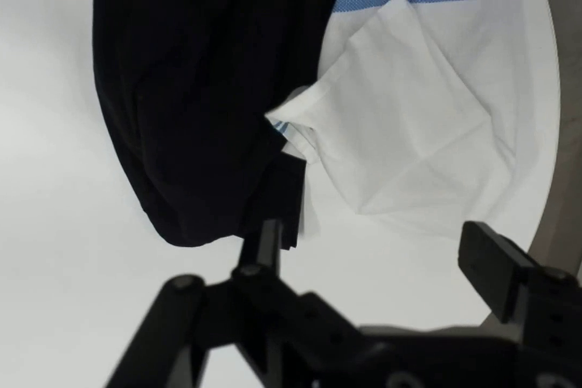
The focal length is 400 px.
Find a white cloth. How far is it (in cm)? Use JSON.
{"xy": [390, 119], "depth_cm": 41.2}
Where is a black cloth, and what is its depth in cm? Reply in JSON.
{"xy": [203, 61], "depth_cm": 32.5}
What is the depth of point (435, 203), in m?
0.454
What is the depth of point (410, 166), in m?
0.435
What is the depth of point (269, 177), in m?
0.418
